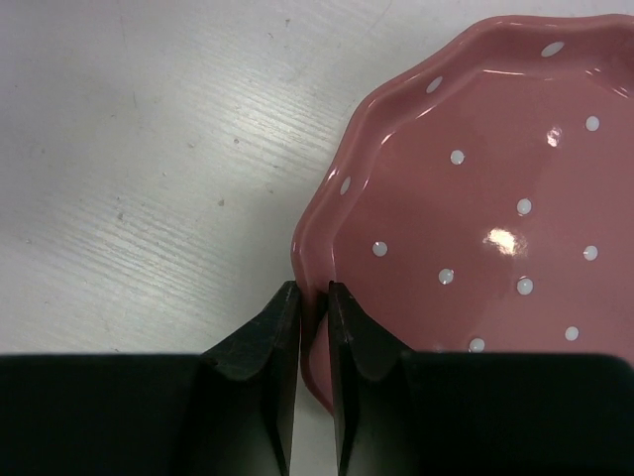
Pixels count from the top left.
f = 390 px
**Question:** Estimate depth: the pink plate at column 475, row 218. I need it in inches. Just the number.
**Answer:** 6.1

**Question:** The surface at column 472, row 101 — depth? I need it in inches. Just the number.
**Answer:** 5.9

**Question:** Estimate how far from the lens the surface at column 482, row 55 is. I need it in inches. Just the number.
**Answer:** 5.8

